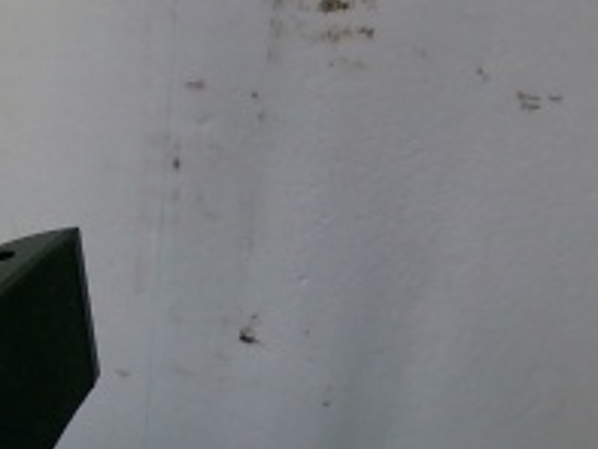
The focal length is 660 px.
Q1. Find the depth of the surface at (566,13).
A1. 0.232 m from the camera.

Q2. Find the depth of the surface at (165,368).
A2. 0.284 m from the camera.

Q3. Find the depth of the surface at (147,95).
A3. 0.264 m from the camera.

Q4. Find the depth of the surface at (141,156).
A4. 0.269 m from the camera.

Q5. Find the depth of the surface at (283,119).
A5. 0.256 m from the camera.

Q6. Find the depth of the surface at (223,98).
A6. 0.259 m from the camera.

